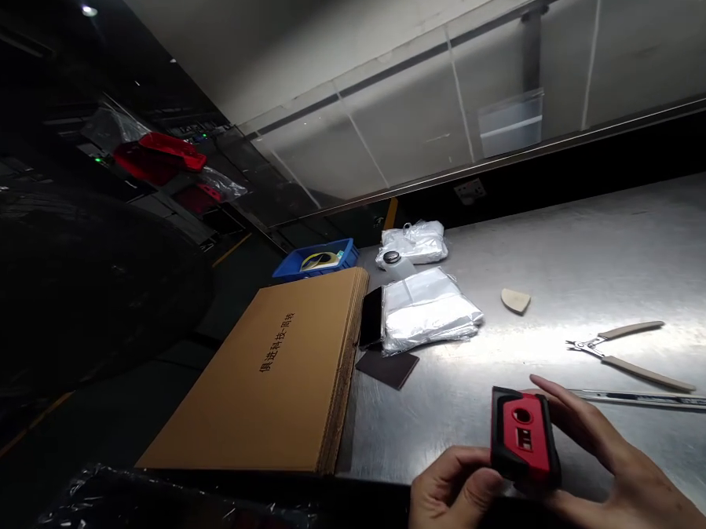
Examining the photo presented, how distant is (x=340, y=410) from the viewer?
1.278 feet

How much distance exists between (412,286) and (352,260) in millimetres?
280

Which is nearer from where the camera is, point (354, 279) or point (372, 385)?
point (372, 385)

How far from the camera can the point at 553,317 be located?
0.367 m

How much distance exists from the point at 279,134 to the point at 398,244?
444 mm

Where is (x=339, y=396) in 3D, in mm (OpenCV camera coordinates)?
(-21, 286, 399)

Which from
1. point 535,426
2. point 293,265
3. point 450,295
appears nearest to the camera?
point 535,426

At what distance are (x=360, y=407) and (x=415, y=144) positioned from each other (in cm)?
70.4

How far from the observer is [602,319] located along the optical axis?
33.1cm

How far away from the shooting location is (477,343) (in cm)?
38.7

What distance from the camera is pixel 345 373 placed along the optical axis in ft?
1.422

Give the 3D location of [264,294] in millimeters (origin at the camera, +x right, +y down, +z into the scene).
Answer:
(-243, 115, 735)

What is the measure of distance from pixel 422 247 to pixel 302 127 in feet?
1.536

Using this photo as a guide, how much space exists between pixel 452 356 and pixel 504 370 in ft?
0.261

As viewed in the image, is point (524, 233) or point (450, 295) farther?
point (524, 233)

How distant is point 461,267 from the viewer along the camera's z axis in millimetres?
548

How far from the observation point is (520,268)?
18.73 inches

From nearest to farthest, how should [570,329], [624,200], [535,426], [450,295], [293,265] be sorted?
[535,426], [570,329], [450,295], [624,200], [293,265]

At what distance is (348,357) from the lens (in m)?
0.460

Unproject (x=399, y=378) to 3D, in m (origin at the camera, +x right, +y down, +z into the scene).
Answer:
(0.078, 0.253, 0.399)

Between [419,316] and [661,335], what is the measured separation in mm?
342

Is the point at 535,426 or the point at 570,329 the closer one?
the point at 535,426

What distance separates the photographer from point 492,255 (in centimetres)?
54.2
